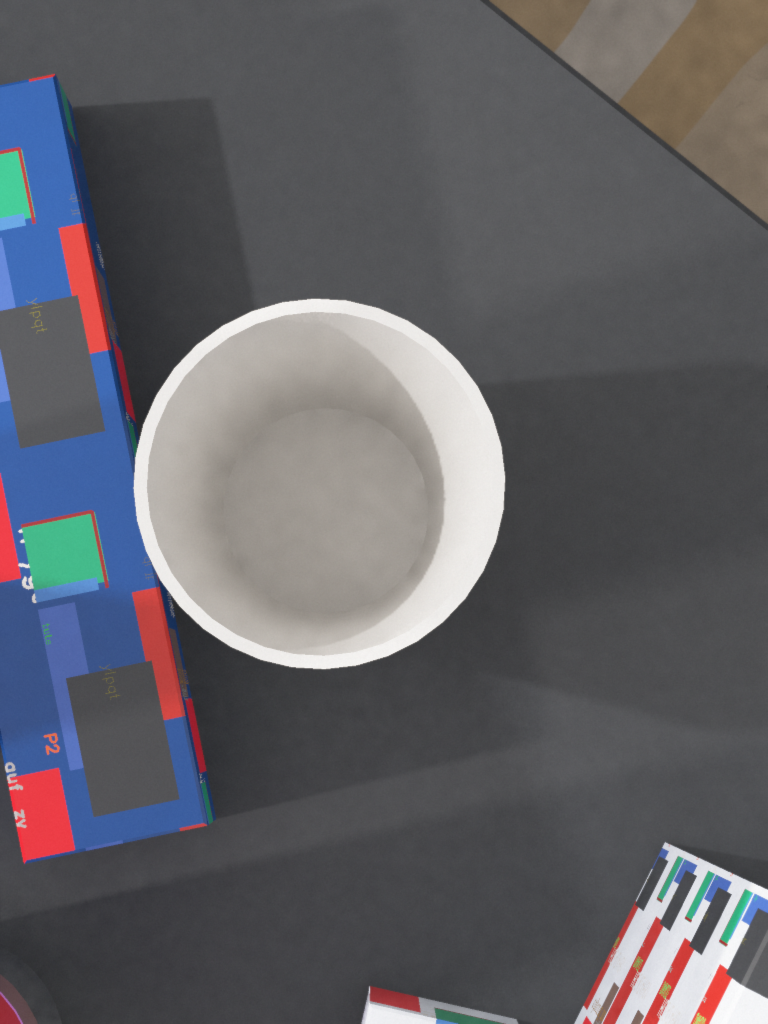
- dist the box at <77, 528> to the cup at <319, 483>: 7 centimetres.
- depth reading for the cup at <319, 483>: 72 centimetres.
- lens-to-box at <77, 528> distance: 68 centimetres.
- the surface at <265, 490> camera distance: 72 centimetres.
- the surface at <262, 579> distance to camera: 72 centimetres.
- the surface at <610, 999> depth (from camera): 67 centimetres.
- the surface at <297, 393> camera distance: 70 centimetres.
